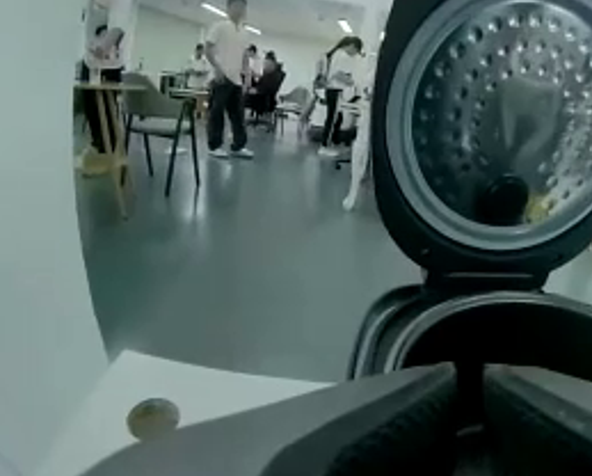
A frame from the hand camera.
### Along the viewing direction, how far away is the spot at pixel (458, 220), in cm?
The camera is 26.2 centimeters from the spot at pixel (458, 220).

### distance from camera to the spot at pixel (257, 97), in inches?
Approximately 196.1 inches.

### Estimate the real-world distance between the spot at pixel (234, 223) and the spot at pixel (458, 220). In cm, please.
I'd say 216.0 centimeters.

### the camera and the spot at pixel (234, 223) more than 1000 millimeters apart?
yep

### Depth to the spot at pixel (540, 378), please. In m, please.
The spot at pixel (540, 378) sits about 0.076 meters away.

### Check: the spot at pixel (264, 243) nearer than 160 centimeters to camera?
nope

